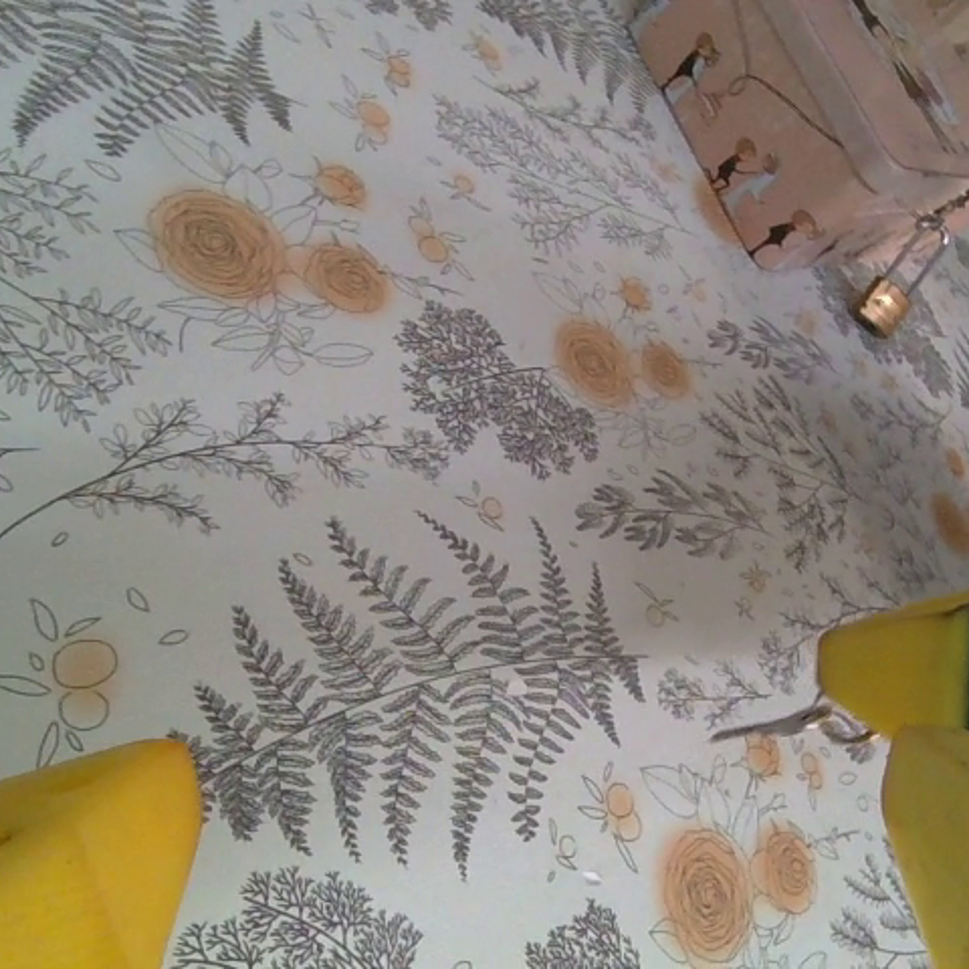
Question: How far is the pink tin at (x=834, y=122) from where the picture was taken? Round it. Write numbers in words.
Answer: thirty-eight centimetres

Question: Quick one: lateral offset from the jaws to the pink tin? Round it. Write numbers in words.
Answer: right: fifteen centimetres

Question: Find the gripper-frame vertical offset from the pointing axis to the pink tin. Round it. Write numbers in words.
Answer: up: seven centimetres

